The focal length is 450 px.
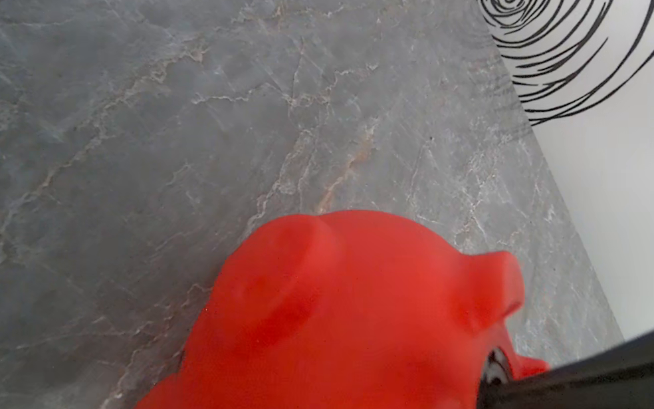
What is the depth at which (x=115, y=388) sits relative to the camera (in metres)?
0.151

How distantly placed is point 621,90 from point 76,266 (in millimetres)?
518

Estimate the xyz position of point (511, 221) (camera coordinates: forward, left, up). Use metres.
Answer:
(0.376, -0.159, -0.013)

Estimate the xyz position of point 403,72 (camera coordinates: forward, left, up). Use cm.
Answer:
(32.5, -5.7, 9.2)

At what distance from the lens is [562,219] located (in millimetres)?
457

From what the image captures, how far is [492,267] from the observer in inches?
5.03

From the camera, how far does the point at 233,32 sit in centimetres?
22.5

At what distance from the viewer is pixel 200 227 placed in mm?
186

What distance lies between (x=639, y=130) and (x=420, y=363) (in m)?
0.487

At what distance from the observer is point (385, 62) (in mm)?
311

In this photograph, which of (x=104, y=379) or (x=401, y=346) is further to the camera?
(x=104, y=379)

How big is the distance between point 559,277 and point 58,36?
0.419 meters

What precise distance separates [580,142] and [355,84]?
350 mm

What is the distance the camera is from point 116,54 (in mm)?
181

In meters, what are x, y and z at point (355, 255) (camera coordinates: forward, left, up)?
(0.118, -0.008, -0.012)

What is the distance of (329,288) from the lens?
11.0 cm

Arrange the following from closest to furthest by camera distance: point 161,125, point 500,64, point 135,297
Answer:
point 135,297 < point 161,125 < point 500,64

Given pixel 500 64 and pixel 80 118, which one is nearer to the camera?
pixel 80 118

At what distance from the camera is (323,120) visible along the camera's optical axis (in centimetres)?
25.2

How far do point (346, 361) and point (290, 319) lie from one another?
16 mm

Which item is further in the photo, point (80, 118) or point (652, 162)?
point (652, 162)

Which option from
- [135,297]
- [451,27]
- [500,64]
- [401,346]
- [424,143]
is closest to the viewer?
[401,346]

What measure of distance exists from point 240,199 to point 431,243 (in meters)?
0.099
